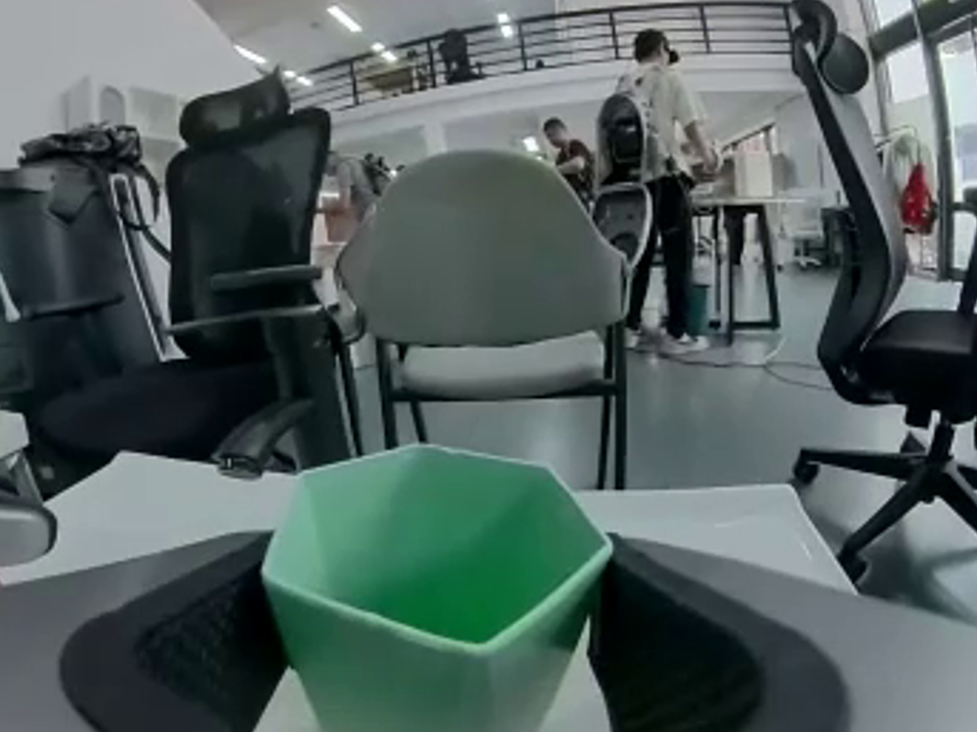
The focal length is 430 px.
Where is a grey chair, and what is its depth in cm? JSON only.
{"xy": [485, 254], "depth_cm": 58.0}
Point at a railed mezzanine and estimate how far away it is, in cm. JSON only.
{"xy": [585, 35], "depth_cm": 491.9}
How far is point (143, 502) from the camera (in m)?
0.355
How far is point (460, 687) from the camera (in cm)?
6.4
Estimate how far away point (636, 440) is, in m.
1.364
